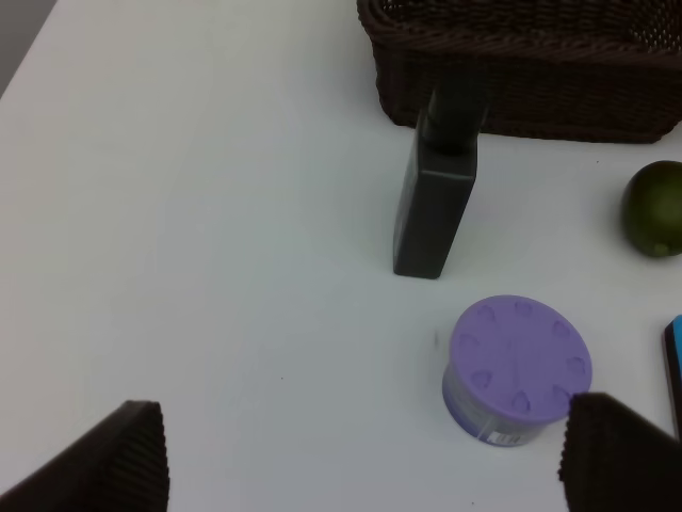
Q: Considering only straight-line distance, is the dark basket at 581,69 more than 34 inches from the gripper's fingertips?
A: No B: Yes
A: A: No
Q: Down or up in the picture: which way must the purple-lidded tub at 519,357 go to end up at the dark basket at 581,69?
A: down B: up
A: B: up
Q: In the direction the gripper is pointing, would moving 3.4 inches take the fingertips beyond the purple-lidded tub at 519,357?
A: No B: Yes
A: A: No
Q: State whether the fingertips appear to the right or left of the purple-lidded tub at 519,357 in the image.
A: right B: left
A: B: left
